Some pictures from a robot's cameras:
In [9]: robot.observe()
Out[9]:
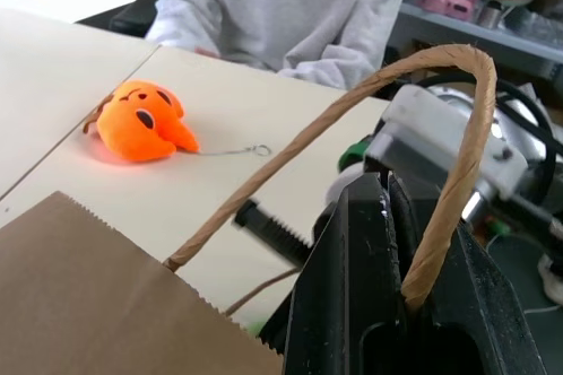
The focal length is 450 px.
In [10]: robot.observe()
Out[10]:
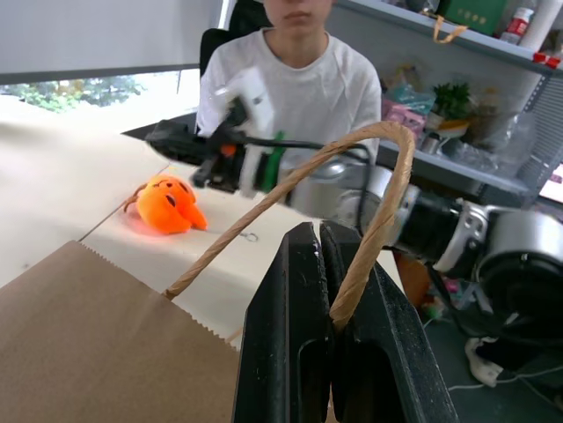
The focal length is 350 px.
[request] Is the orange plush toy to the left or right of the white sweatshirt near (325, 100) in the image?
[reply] left
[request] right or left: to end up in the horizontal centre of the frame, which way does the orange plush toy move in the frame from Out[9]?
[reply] right
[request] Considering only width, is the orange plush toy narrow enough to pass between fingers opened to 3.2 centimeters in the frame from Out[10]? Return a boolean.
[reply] False
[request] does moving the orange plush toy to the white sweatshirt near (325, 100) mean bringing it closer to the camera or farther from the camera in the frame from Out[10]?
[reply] farther
